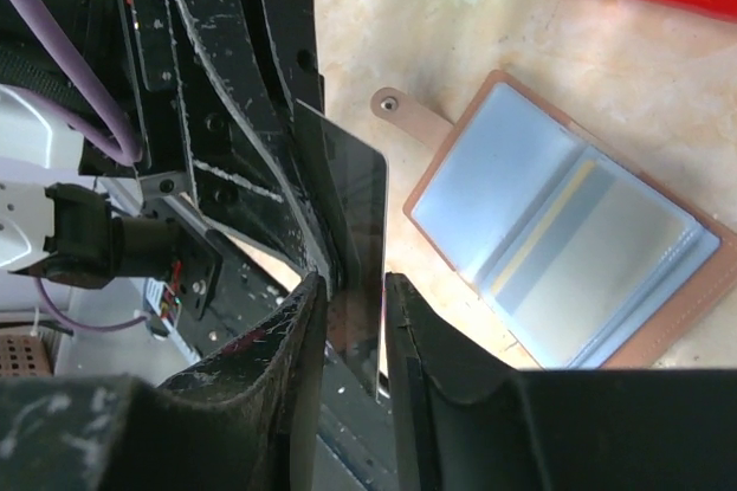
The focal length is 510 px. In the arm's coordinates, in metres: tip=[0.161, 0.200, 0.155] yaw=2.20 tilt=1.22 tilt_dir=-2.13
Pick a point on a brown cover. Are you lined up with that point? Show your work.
Brown cover: pixel (730, 265)
Going straight down, the gripper lands at: (360, 281)
Error right in the image ≈ 0.069 m
Error up in the image ≈ 0.009 m
Image right, in the arm's axes = (cos(yaw), sin(yaw)) = (cos(2.20), sin(2.20)) = (-0.589, 0.808)
Image up, in the arm's axes = (-sin(yaw), cos(yaw)) = (-0.808, -0.589)
Move = error right × image right + error up × image up = 0.069 × (-0.589, 0.808) + 0.009 × (-0.808, -0.589) = (-0.048, 0.050) m
Target = tip + move = (0.161, 0.200) + (-0.048, 0.050) = (0.113, 0.250) m
Length of the move = √((-0.048)² + 0.050²) = 0.069 m
Lined up (within 0.02 m)? 0.069 ≥ 0.02, so no
